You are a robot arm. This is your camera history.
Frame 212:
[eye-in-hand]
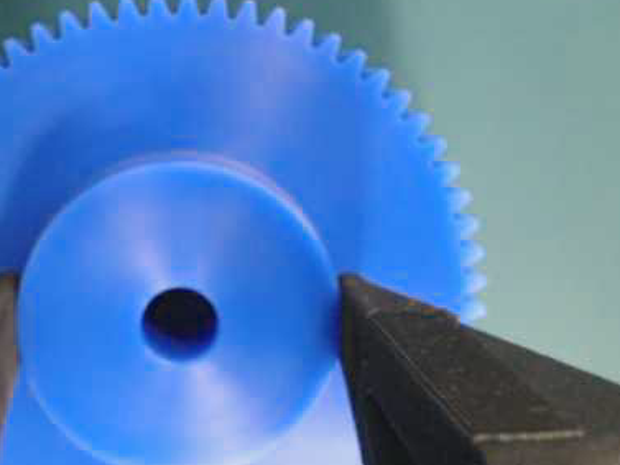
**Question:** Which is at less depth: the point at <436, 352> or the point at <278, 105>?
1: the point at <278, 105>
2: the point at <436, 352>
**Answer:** 2

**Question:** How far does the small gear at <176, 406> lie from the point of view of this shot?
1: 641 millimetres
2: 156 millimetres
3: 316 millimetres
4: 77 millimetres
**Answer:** 2

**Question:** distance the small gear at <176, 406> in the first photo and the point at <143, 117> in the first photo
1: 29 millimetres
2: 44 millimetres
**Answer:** 2

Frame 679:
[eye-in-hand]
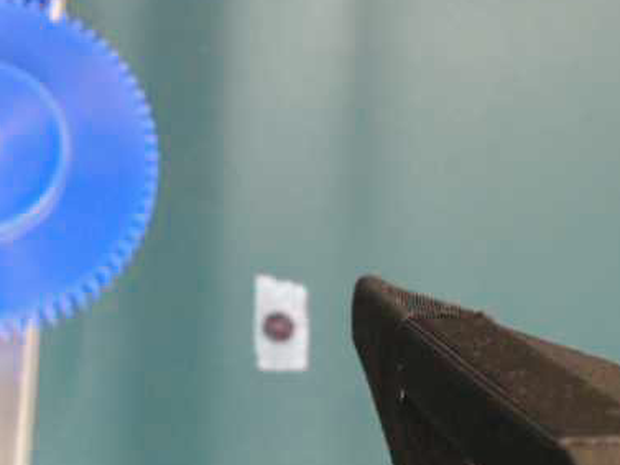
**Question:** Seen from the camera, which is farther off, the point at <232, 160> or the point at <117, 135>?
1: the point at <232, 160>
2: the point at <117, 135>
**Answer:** 1

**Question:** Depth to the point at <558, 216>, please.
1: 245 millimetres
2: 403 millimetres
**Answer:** 2

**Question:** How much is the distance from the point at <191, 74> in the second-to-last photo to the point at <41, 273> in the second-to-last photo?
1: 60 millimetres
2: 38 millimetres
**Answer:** 2

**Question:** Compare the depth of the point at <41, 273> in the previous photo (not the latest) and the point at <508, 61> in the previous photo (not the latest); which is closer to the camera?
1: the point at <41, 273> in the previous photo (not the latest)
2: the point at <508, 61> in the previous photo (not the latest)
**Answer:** 1

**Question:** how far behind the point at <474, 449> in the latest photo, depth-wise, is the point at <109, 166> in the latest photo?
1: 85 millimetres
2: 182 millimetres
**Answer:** 2

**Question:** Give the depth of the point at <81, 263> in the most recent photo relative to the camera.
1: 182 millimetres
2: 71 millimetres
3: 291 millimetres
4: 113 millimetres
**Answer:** 3

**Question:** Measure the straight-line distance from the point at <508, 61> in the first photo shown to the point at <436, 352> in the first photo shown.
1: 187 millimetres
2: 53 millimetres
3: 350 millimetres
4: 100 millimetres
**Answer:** 4

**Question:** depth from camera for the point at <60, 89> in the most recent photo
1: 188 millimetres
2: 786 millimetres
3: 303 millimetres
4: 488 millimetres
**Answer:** 3

